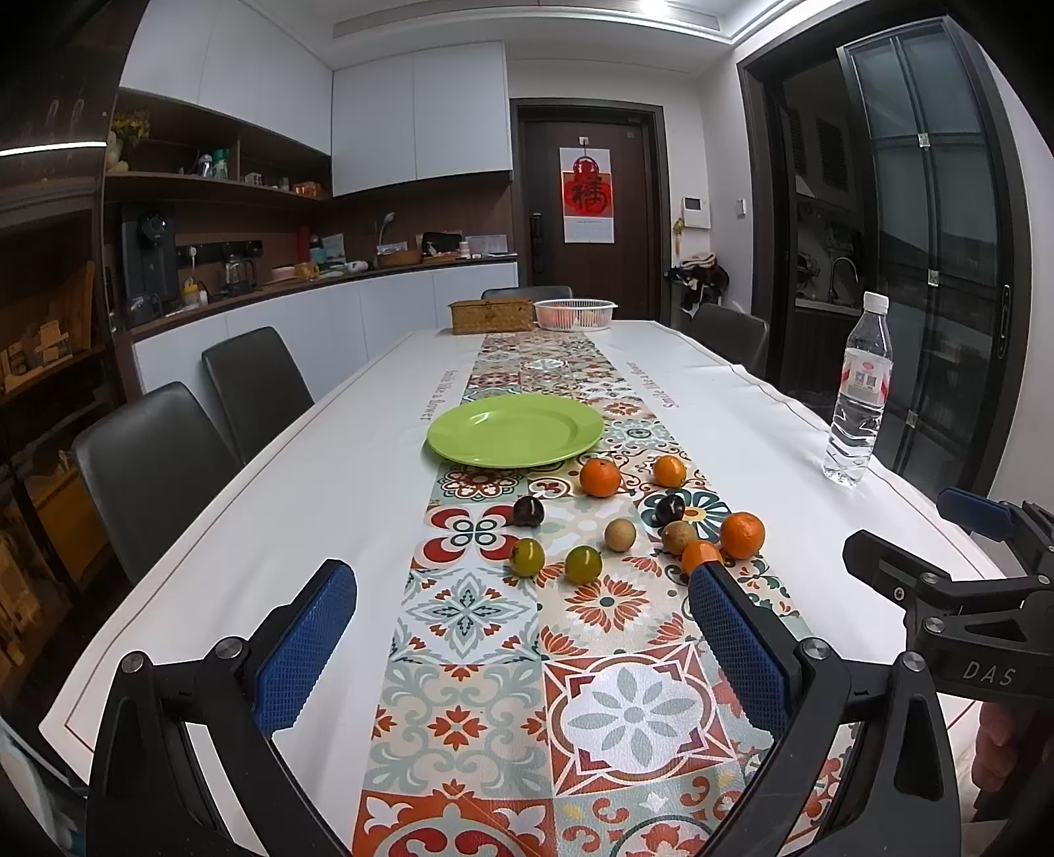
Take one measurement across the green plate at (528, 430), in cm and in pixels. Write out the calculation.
Physical size ≈ 21.5 cm
Edges: (428, 431), (602, 431)
Apparent size = 602 − 428 = 174 px
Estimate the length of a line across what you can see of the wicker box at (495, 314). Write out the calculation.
Physical size ≈ 25.0 cm
Edges: (452, 317), (533, 313)
Apparent size = √((533 − 452)² + (317 − 313)²) = 81 px
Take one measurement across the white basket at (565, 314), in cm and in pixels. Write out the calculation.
Physical size ≈ 23.7 cm
Edges: (536, 315), (612, 315)
Apparent size = 612 − 536 = 76 px
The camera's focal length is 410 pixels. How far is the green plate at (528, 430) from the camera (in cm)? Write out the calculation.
Depth = focal length × physical size ÷ apparent size = 410 × 21.5 ÷ 174 = 50.7 cm
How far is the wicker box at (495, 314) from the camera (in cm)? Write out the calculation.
Depth = focal length × physical size ÷ apparent size = 410 × 25.0 ÷ 81 = 126.5 cm
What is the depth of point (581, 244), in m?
2.372
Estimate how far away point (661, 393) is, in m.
0.648
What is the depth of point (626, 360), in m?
0.852
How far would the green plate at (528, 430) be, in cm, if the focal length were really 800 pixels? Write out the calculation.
Depth = focal length × physical size ÷ apparent size = 800 × 21.5 ÷ 174 = 98.9 cm
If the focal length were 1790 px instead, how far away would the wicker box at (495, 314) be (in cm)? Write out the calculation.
Depth = focal length × physical size ÷ apparent size = 1790 × 25.0 ÷ 81 = 552.5 cm
